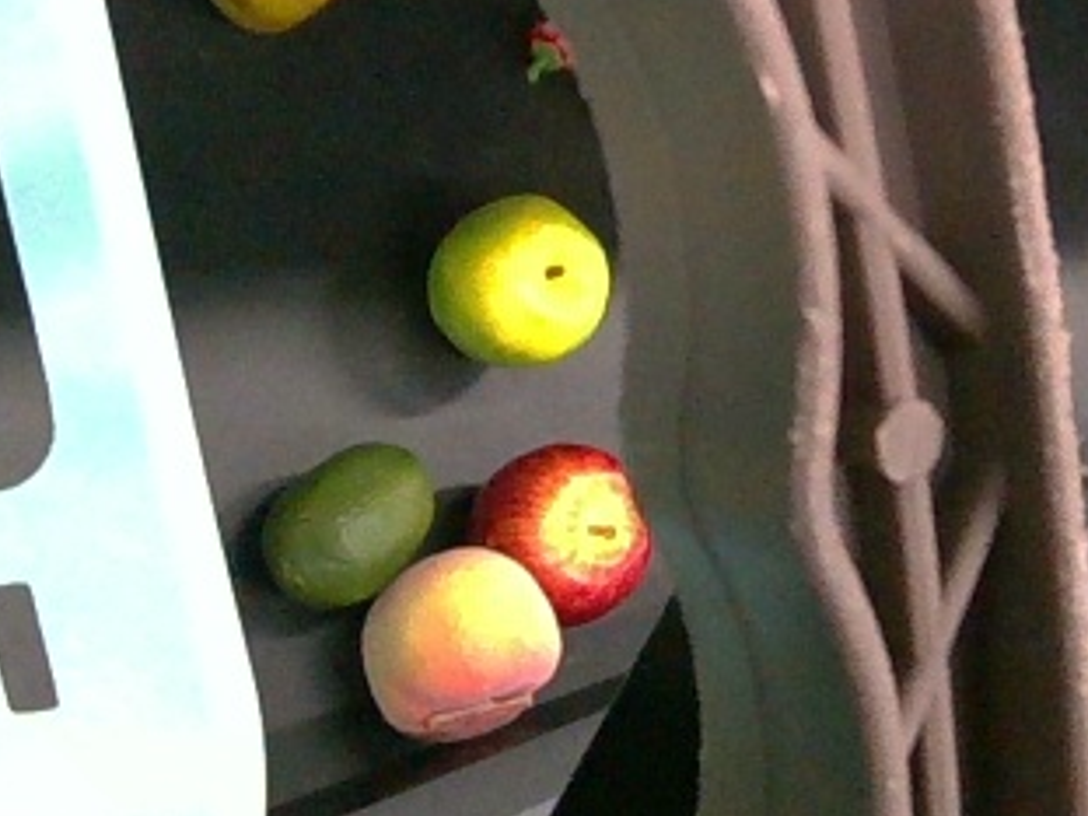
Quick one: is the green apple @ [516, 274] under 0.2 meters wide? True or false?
true

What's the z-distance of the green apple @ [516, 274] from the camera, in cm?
It's 62.5 centimeters away.

